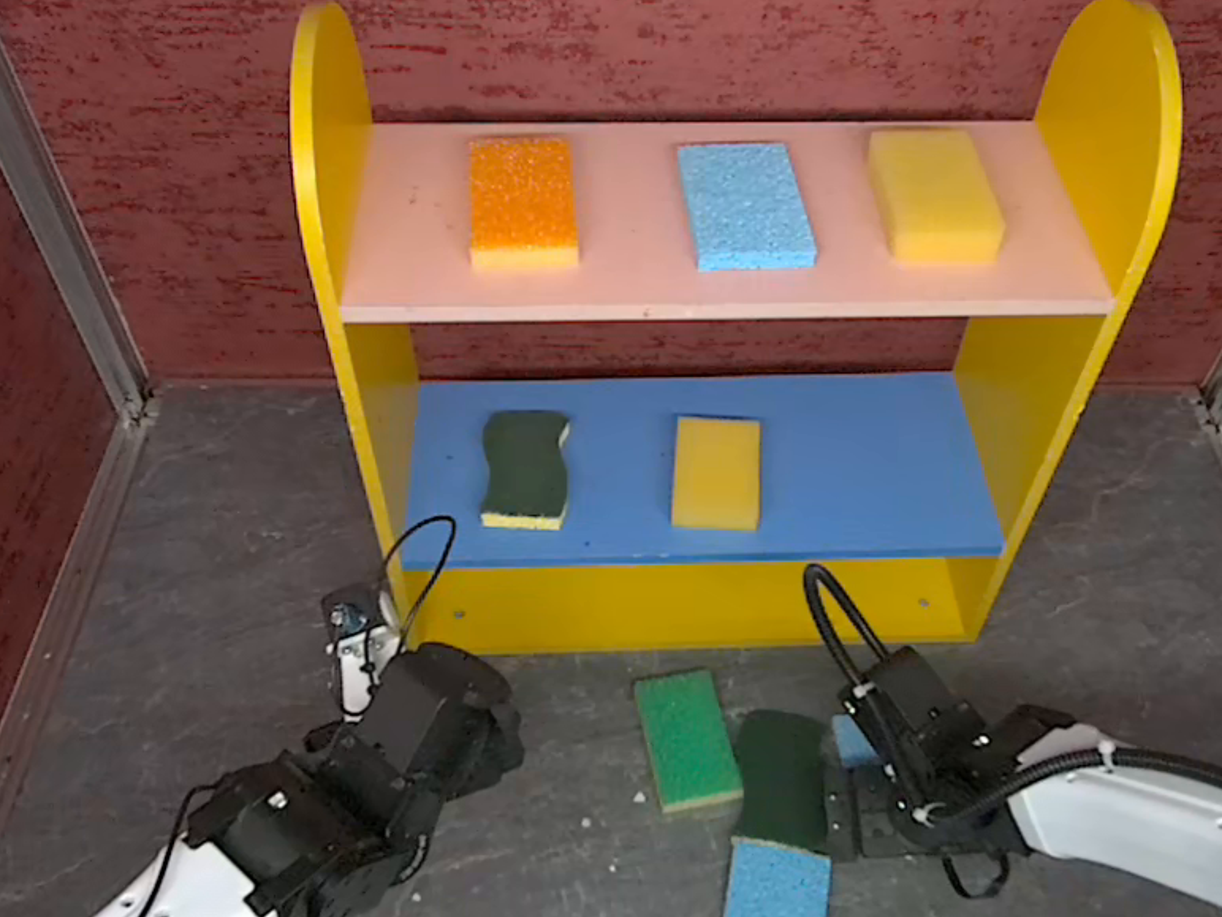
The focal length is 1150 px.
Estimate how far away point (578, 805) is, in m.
0.94
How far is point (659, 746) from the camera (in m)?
0.96
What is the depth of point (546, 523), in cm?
92.9
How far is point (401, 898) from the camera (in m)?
0.89
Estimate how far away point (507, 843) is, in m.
0.93
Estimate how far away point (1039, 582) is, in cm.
109.2
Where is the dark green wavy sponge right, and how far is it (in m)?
(781, 754), 0.958 m
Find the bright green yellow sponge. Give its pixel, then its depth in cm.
(695, 756), 95.0 cm
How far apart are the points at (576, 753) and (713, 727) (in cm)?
11.8
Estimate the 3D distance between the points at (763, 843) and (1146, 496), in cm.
55.3
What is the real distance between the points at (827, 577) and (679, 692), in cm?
20.5
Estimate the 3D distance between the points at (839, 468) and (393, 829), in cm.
52.6
